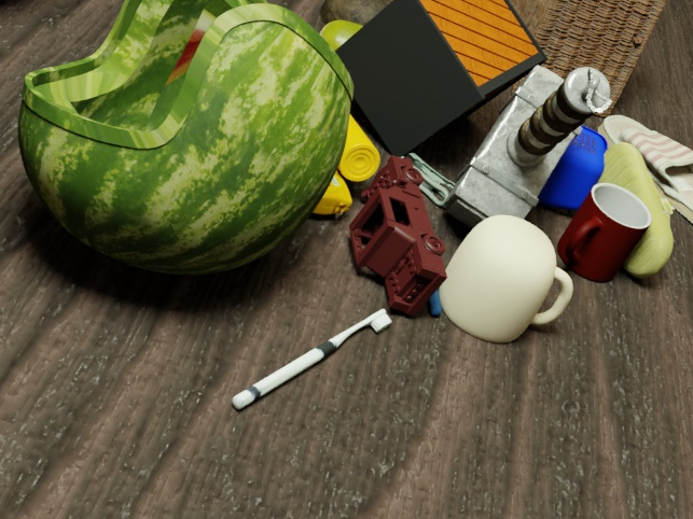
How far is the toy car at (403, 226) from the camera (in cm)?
95.4
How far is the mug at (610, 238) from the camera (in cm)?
107.2
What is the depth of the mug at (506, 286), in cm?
94.5
